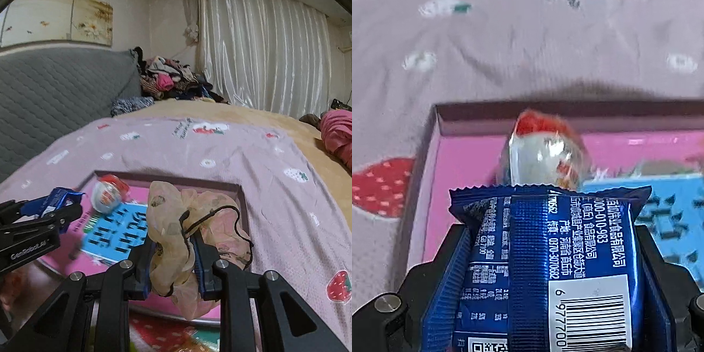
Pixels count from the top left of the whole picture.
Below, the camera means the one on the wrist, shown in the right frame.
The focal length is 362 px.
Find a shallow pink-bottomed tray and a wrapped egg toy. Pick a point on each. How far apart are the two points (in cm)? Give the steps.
Shallow pink-bottomed tray: at (616, 111), depth ~ 27.4 cm
Wrapped egg toy: at (543, 152), depth ~ 19.4 cm
Gap in the image plane ~ 6.1 cm
Depth gap = 27.4 - 19.4 = 8.0 cm
Distance = sqrt(gap in the image plane**2 + depth gap**2) = sqrt(6.1**2 + 8.0**2) = 10.1 cm
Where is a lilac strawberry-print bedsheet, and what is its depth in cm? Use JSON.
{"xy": [499, 32], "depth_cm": 39.2}
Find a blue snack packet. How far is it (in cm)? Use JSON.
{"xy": [552, 289], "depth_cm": 9.2}
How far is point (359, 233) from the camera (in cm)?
19.4
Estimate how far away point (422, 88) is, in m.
0.304
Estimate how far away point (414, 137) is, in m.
0.261
